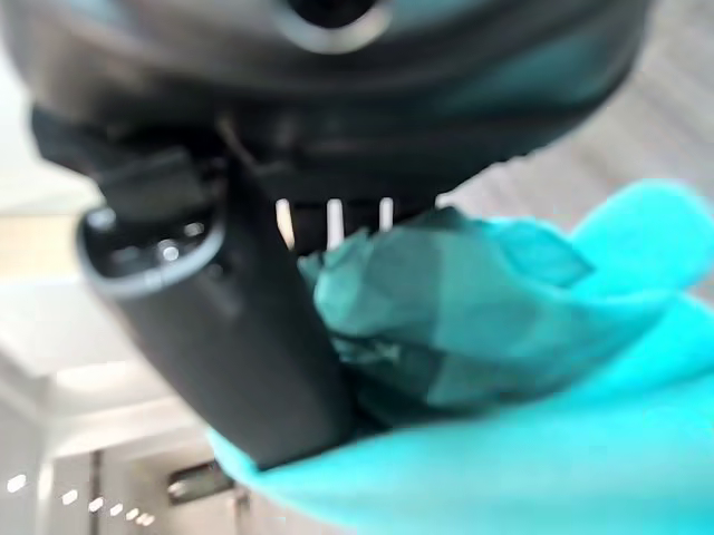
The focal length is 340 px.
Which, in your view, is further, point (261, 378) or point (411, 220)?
point (411, 220)

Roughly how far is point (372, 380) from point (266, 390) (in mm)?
36

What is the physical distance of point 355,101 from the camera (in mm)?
44

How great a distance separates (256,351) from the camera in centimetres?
6.2

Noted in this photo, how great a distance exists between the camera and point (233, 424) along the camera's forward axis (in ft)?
0.242

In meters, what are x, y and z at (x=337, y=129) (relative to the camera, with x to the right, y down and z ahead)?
(-0.003, -0.021, 0.048)

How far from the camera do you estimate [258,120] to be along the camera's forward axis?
0.046 metres

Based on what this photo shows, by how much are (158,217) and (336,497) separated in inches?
3.15

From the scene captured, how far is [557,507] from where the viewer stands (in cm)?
8.6

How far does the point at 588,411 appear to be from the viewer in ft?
0.315

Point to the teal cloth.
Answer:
(469, 324)

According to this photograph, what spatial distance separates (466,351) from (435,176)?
0.054 meters

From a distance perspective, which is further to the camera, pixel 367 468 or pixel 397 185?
pixel 367 468

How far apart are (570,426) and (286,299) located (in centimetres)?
8.7

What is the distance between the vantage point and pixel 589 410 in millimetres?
96

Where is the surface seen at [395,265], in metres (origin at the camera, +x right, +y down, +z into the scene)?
(0.011, -0.004, 0.094)

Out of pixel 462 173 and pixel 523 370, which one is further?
pixel 523 370

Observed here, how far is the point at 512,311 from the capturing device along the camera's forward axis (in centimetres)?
9.6
